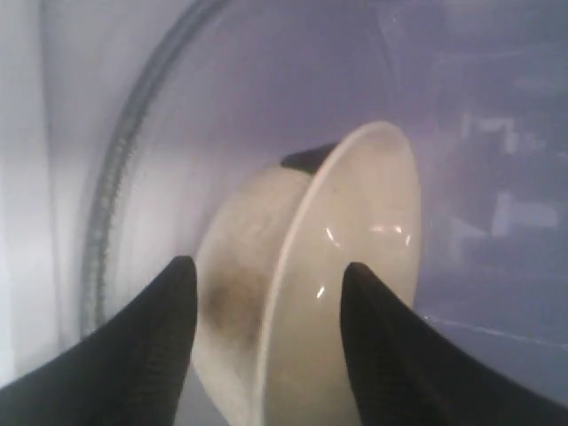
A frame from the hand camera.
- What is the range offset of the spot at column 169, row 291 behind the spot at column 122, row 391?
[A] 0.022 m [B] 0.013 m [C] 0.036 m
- C
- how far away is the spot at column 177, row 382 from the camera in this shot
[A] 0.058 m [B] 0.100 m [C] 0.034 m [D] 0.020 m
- B
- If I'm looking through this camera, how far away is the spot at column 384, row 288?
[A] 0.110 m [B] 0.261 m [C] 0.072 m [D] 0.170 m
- A
